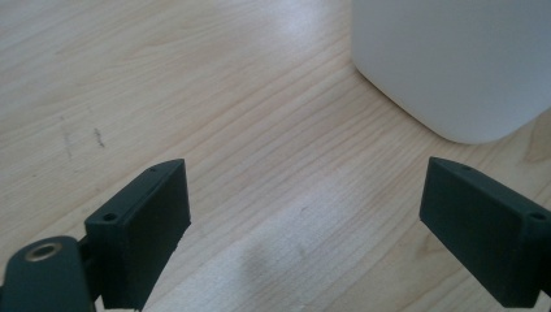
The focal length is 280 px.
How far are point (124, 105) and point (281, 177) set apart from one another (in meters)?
0.127

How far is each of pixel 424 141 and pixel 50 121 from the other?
24.8 cm

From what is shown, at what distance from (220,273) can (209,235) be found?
0.019m

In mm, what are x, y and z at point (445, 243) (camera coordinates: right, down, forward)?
(54, 28, 88)

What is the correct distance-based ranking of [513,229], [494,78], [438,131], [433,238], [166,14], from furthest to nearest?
[166,14]
[438,131]
[433,238]
[494,78]
[513,229]

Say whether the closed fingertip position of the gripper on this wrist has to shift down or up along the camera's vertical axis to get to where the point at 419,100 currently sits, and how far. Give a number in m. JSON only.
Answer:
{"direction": "up", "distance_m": 0.035}

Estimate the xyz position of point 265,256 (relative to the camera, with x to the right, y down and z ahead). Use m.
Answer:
(-0.004, 0.049, 0.135)

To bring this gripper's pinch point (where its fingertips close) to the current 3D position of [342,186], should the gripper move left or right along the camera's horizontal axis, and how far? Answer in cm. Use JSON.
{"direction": "right", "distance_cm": 2.4}

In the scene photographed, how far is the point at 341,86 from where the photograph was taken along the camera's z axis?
178 mm

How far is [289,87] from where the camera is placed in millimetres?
184

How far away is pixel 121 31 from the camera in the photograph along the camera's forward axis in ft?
0.795

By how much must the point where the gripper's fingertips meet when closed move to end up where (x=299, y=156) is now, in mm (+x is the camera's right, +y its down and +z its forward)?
(3, -6, 46)

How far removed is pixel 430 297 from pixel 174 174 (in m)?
0.114

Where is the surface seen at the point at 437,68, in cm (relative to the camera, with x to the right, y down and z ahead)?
(7.2, -3.8, 12.3)

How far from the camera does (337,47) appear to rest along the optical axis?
19.5 centimetres

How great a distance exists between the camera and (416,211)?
0.443ft

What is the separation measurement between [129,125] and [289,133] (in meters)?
0.108

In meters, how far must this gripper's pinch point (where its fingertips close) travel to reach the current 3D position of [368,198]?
0.049

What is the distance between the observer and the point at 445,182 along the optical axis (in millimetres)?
86

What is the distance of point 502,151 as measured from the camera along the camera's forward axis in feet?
0.468

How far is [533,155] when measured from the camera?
0.458 feet

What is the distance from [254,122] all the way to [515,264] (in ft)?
0.450

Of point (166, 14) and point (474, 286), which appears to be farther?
point (166, 14)

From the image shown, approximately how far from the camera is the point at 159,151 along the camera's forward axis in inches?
6.83

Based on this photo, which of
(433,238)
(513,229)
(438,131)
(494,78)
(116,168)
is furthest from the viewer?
(116,168)

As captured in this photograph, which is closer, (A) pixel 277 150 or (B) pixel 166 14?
(A) pixel 277 150

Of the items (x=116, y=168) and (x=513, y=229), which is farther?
(x=116, y=168)
